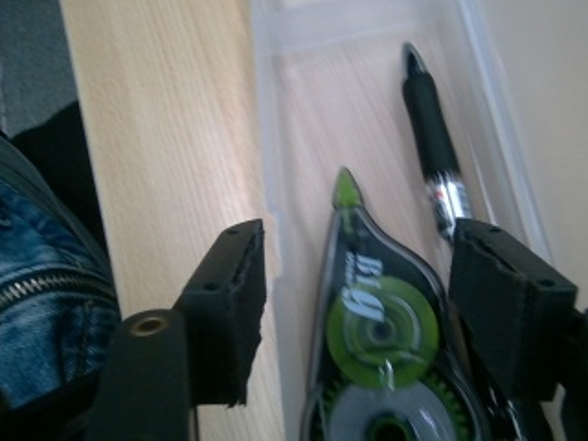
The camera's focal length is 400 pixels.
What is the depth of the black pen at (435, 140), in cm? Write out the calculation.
Physical span ≈ 1.1 cm
Edge pixels: (415, 146), (449, 137)
Span in the image = √((449 − 415)² + (146 − 137)²) = 35 px
Depth = focal length × physical span / span in the image = 400 × 1.1 / 35 = 12.6 cm
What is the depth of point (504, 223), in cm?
13.1
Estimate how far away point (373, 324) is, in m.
0.093
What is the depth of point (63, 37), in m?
1.055
